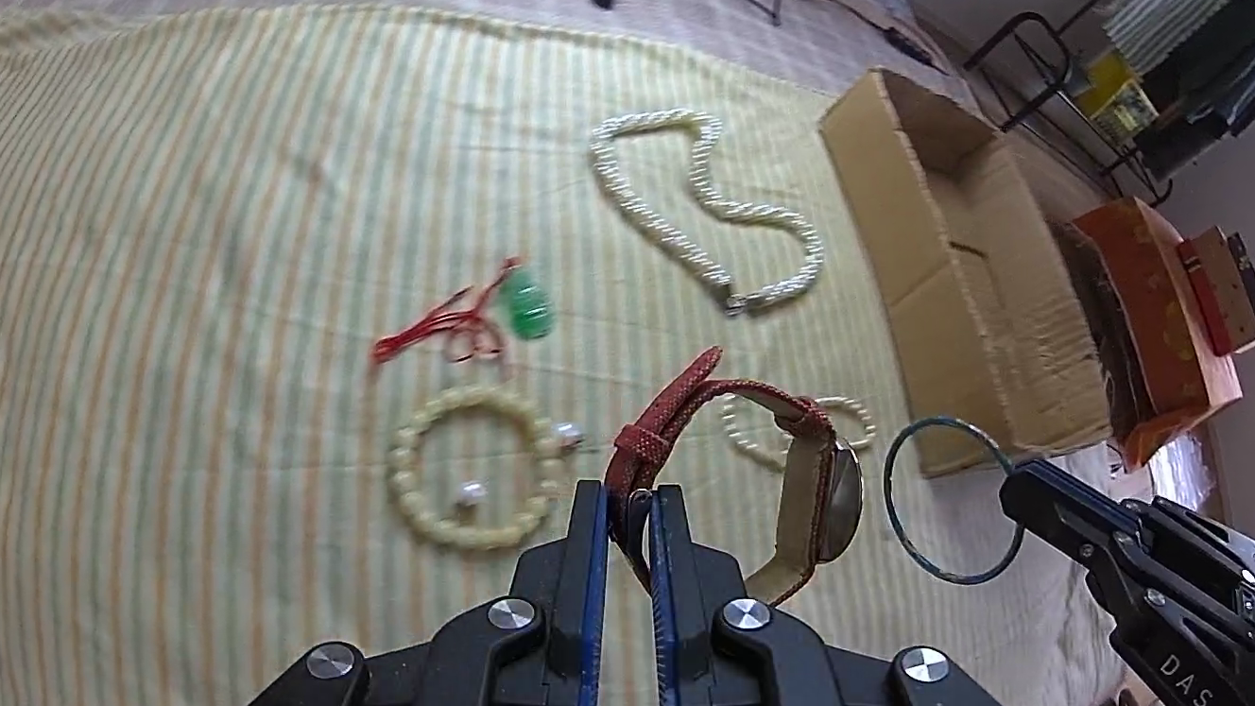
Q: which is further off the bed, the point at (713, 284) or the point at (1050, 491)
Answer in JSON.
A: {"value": "point at (1050, 491)"}
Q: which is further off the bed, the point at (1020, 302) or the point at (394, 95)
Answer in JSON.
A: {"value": "point at (1020, 302)"}
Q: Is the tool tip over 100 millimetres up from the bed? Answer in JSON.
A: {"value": false}
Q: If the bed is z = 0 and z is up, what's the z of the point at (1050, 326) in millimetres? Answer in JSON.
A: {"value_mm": 38}
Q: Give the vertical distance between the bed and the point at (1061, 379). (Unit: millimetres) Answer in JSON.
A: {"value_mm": 34}
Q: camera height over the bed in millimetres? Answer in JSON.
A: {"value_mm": 202}
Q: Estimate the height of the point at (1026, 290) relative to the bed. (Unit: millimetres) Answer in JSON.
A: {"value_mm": 30}
